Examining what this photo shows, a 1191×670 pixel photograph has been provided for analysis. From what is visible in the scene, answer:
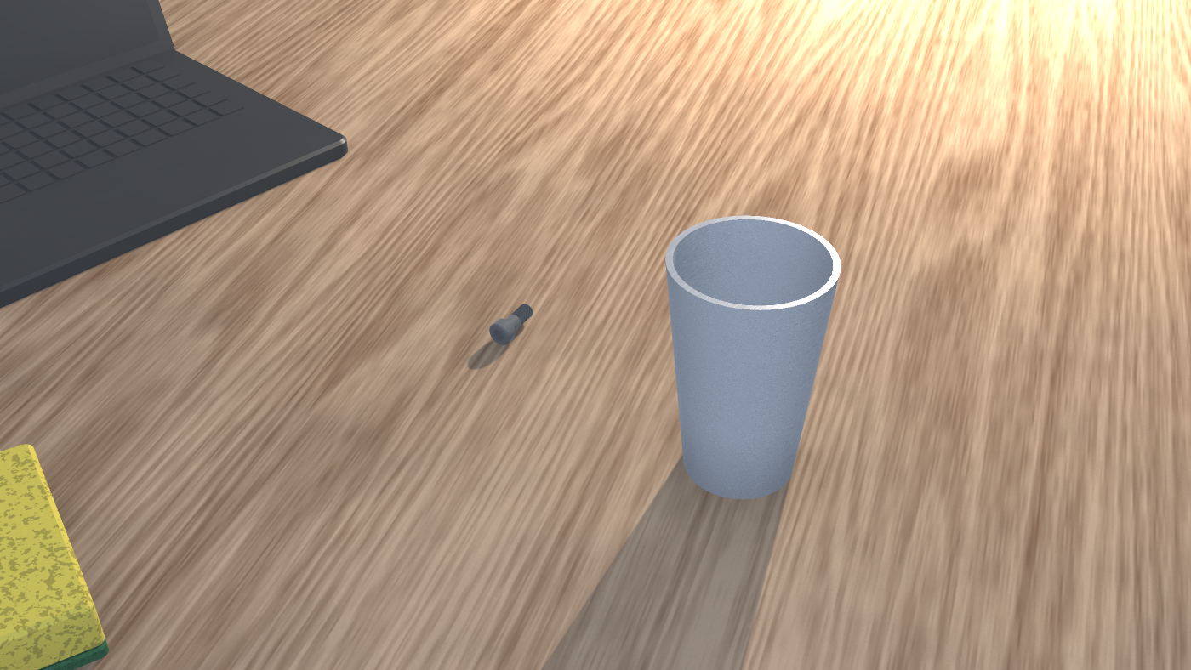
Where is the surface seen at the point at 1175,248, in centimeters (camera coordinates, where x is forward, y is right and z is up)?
(74.9, 32.5, 4.8)

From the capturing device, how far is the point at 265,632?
527 mm

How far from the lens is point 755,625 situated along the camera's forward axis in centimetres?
52.7

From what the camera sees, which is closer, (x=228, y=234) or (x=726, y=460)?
(x=726, y=460)

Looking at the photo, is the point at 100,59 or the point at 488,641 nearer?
the point at 488,641

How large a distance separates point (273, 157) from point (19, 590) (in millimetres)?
375

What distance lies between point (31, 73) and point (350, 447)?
439 mm

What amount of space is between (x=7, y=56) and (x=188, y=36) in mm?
154

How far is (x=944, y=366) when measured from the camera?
66.3 centimetres

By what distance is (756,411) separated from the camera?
1.806ft

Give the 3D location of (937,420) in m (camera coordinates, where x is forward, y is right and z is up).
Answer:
(0.629, 0.161, -0.040)

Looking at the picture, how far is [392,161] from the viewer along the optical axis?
2.753ft

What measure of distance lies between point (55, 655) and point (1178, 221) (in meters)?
0.632

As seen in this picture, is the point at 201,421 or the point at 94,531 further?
the point at 201,421

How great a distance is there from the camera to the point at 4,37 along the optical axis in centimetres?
87.2

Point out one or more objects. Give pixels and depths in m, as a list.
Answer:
- bolt (510,325): 0.676 m

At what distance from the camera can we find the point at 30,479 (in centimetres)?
55.8

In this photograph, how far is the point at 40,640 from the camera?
496 millimetres
